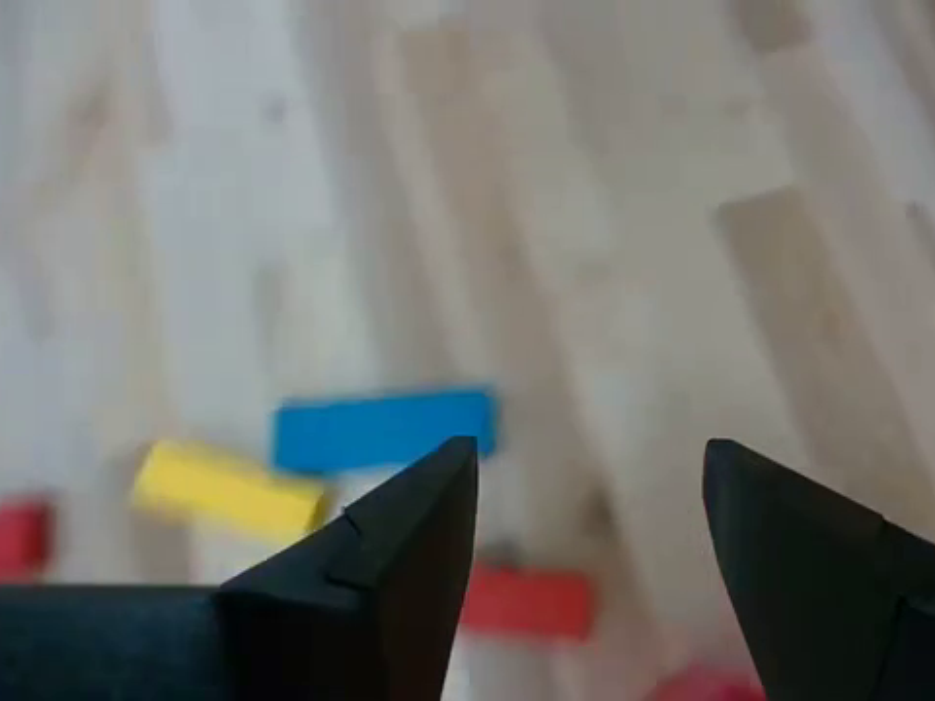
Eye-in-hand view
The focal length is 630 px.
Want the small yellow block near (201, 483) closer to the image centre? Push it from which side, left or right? left
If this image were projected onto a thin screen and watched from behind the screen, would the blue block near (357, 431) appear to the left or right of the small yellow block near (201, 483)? left
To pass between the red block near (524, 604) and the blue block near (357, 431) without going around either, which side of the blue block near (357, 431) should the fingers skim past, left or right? right
